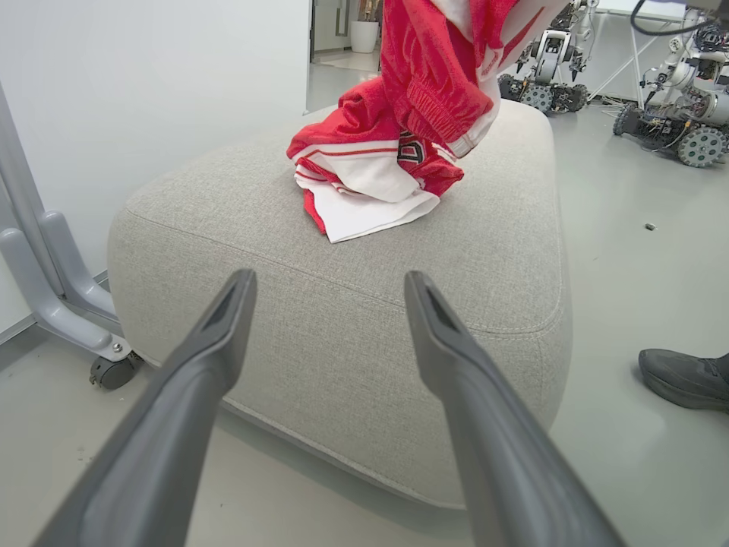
**Question:** i need the depth for the castered stand located at (39, 293)
**Answer:** About 56.3 centimetres from the camera.

**Question:** what is distance between the white wall located at (137, 92) and the castered stand located at (39, 293)
**Answer:** ~41.3 centimetres

**Question:** For this image, determine the depth of the white wall located at (137, 92).
**Answer:** About 65.5 centimetres from the camera.

**Question:** Can you tell how much farther the camera is from the surface at (570, 75) than from the surface at (479, 238)?
**Answer:** Estimated 213.2 centimetres.

